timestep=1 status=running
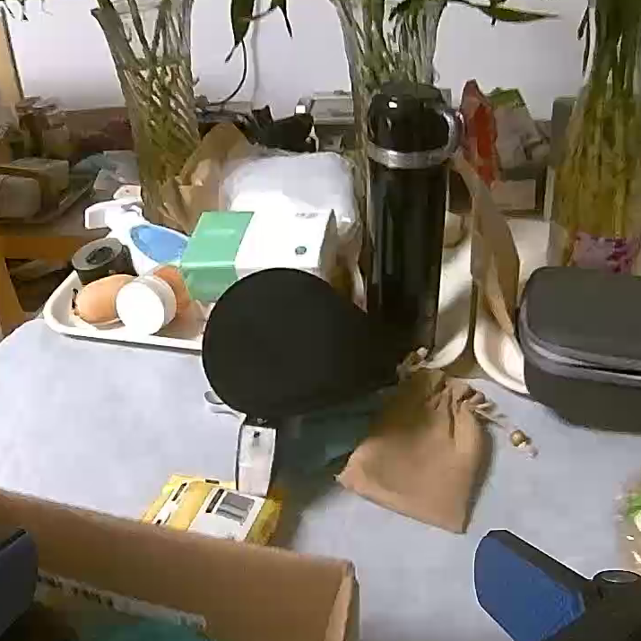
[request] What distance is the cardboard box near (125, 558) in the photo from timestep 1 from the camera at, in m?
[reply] Around 0.286 m
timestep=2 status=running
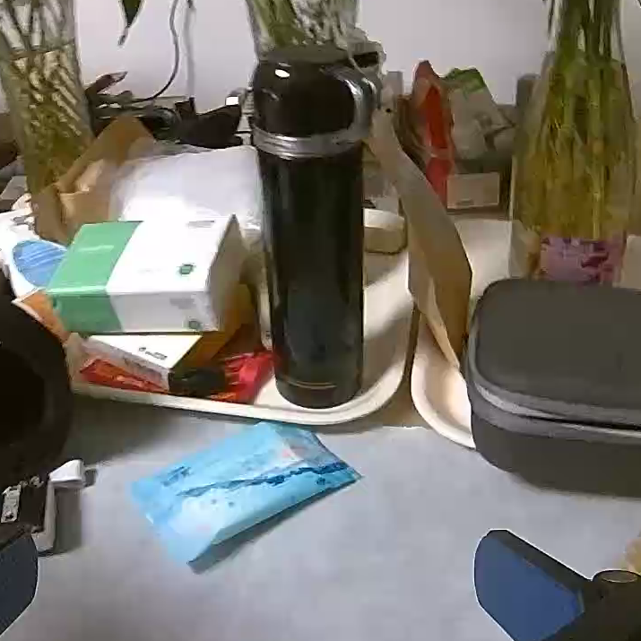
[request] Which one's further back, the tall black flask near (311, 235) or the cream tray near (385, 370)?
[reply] The cream tray
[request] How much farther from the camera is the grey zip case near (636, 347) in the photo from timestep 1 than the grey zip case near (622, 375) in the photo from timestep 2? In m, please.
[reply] 0.103 m
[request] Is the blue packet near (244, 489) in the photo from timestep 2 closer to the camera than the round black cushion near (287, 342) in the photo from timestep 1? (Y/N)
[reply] Y
